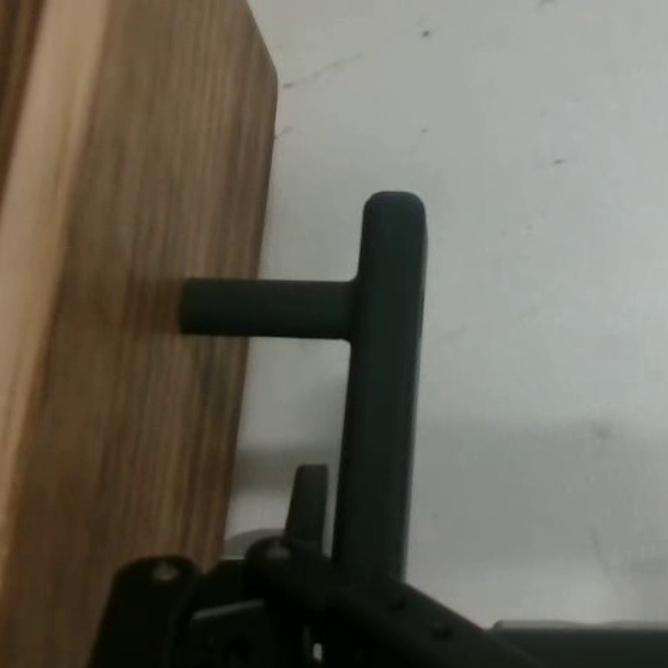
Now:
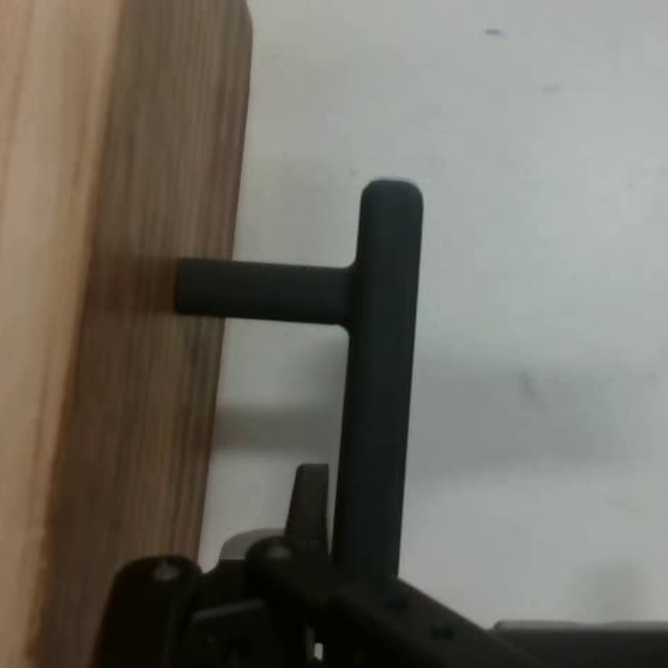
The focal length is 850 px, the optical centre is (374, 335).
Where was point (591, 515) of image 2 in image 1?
out of view
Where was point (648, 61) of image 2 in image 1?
out of view
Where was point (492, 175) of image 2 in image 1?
out of view
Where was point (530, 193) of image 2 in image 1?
out of view
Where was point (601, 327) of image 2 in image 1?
out of view
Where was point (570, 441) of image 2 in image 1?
out of view
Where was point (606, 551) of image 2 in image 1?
out of view
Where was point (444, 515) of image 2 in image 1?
out of view
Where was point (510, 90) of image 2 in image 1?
out of view
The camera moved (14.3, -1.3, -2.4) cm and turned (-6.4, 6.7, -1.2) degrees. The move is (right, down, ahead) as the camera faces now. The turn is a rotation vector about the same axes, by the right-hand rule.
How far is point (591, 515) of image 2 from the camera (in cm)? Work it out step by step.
In image 1: out of view, so can't triangulate
Depth by eye ≈ 24.9 cm
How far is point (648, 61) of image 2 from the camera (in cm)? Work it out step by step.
In image 1: out of view, so can't triangulate
Depth by eye ≈ 27.6 cm
